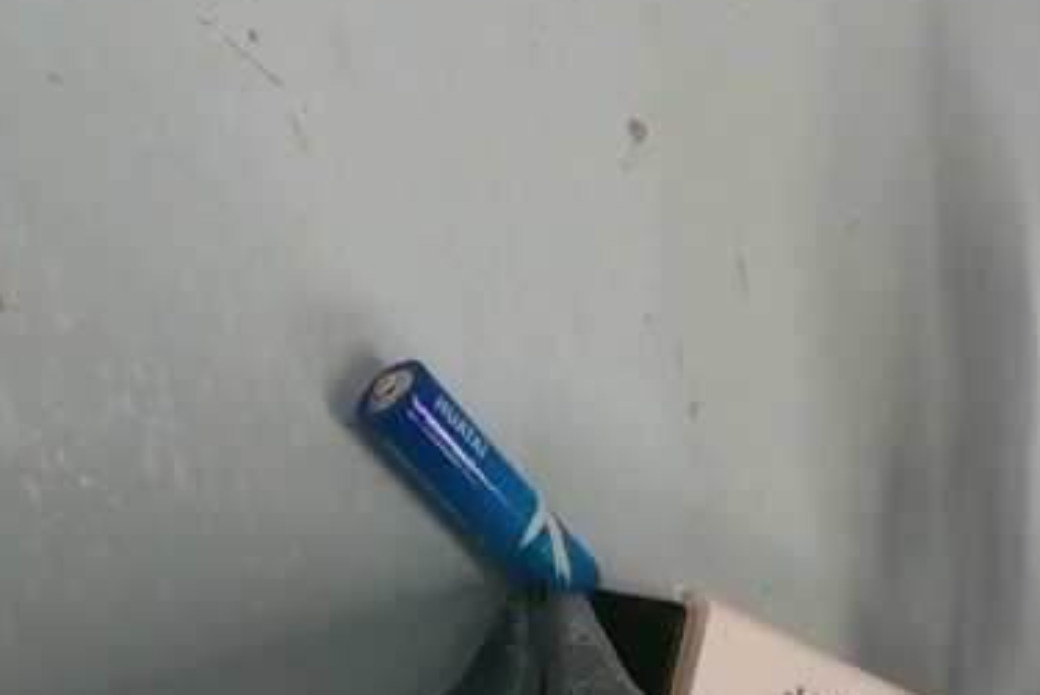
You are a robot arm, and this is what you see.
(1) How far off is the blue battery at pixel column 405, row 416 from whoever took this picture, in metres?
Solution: 0.133 m
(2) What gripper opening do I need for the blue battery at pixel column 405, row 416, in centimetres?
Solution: 1.1 cm
